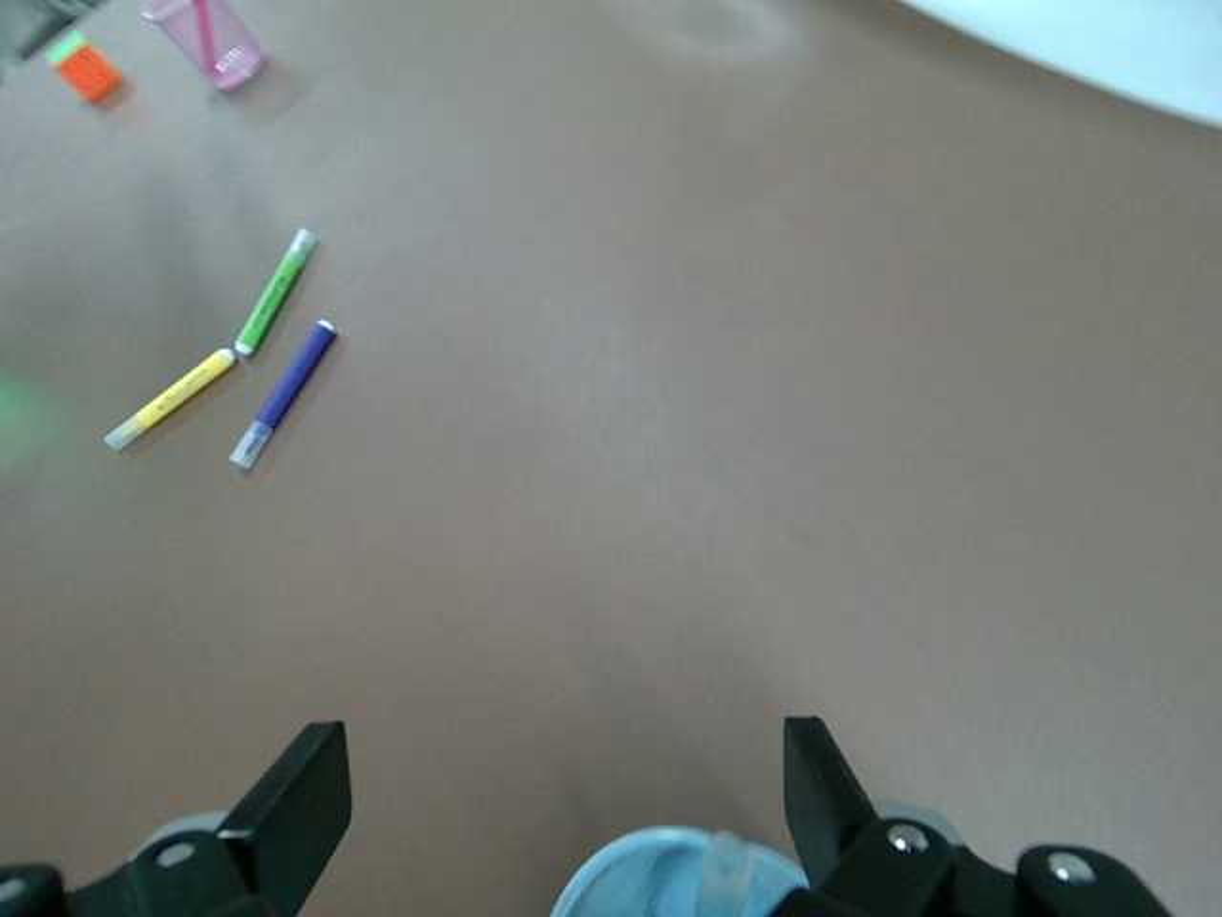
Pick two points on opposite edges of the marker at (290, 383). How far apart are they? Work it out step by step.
Real size ≈ 13.1 cm
Edges: (239, 463), (330, 322)
Size in the image = √((330 - 239)² + (463 - 322)²) = 168 px
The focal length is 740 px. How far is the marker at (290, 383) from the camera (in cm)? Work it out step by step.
Distance = focal length · real size / size in the image = 740 · 13.1 / 168 = 57.7 cm
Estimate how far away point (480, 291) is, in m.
0.559
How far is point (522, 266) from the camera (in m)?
0.555
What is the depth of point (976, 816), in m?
0.292
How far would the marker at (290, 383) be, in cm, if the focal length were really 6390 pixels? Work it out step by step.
Distance = focal length · real size / size in the image = 6390 · 13.1 / 168 = 498.3 cm
